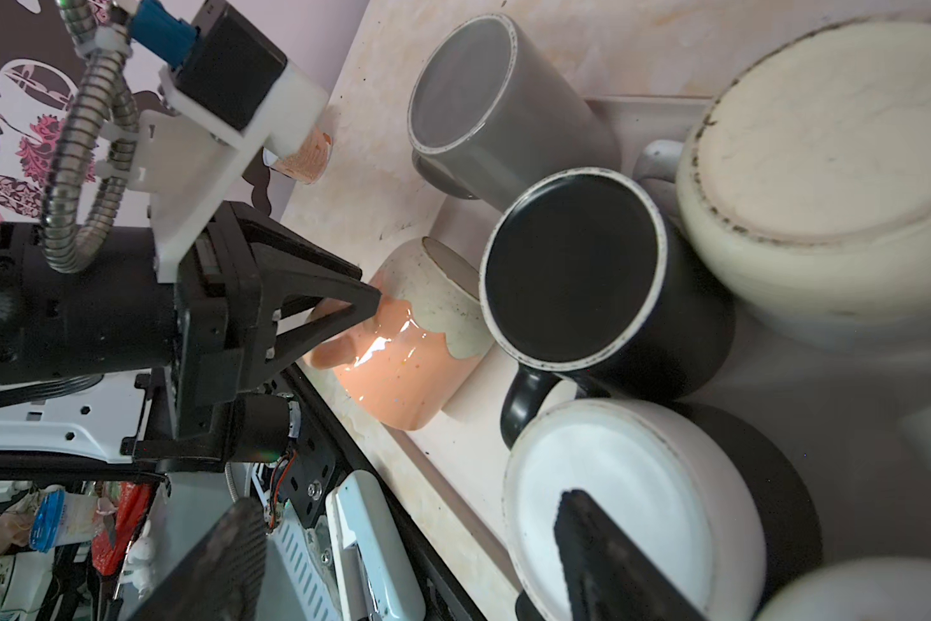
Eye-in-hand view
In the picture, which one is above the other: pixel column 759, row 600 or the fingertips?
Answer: The fingertips
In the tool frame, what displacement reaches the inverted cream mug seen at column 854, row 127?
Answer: Right by 0.129 m / up by 0.067 m / forward by 0.063 m
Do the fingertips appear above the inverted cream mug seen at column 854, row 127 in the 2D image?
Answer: No
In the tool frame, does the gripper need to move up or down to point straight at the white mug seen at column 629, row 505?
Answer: Down
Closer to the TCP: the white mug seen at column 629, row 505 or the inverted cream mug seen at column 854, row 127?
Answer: The white mug
